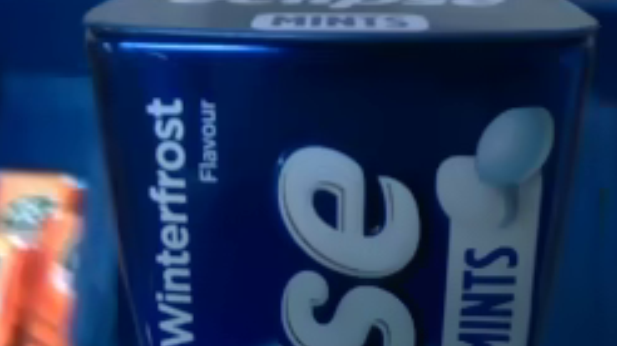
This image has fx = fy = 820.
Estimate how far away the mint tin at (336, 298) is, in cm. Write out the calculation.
Physical span ≈ 3.3 cm
Endpoints: (131, 298), (543, 298)
Span in the image = 543 − 131 = 412 px
Distance = focal length × physical span ÷ span in the image = 820 × 3.3 ÷ 412 = 6.6 cm
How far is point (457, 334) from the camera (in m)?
0.066
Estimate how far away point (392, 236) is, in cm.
6.2
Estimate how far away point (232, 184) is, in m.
0.061
